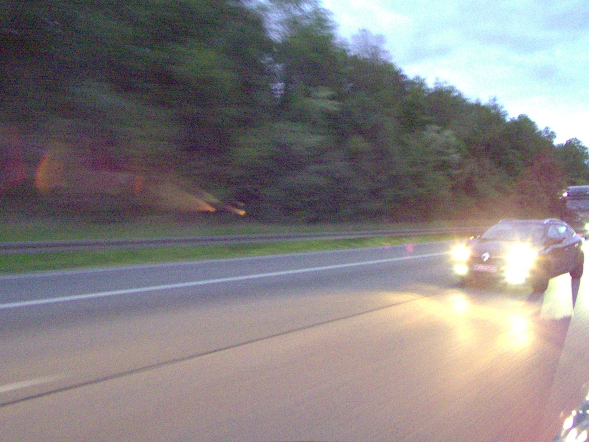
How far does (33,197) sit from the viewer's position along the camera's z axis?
754 inches

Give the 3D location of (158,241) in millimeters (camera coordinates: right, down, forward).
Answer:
(-4646, 683, 12644)

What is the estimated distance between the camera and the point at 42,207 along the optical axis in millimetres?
19570

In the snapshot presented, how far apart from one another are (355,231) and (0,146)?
60.6 feet

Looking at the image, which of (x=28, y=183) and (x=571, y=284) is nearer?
(x=571, y=284)

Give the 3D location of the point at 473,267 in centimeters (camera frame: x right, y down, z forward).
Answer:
(401, 101, 808)

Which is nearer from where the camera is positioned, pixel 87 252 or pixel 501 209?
pixel 87 252

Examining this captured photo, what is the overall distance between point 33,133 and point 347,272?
897 inches

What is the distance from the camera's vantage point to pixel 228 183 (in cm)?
2606

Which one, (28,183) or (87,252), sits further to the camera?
(28,183)

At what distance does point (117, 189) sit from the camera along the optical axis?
18792 millimetres

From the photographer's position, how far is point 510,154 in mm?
67431

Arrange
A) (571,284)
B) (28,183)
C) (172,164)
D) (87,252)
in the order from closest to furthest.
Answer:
(571,284) → (87,252) → (28,183) → (172,164)

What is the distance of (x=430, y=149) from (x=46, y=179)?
3605cm

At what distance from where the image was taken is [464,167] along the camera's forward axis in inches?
1902

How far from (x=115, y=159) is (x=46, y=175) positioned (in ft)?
11.4

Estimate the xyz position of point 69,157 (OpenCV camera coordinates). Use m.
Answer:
(-13.11, -3.57, 21.64)

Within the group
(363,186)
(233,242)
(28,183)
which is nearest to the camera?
(233,242)

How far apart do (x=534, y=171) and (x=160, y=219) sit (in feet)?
249

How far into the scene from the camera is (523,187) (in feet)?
208

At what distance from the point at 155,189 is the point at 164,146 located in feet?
22.7

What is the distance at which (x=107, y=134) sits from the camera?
2108cm

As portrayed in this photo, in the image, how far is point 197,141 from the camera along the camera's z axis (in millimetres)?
27551
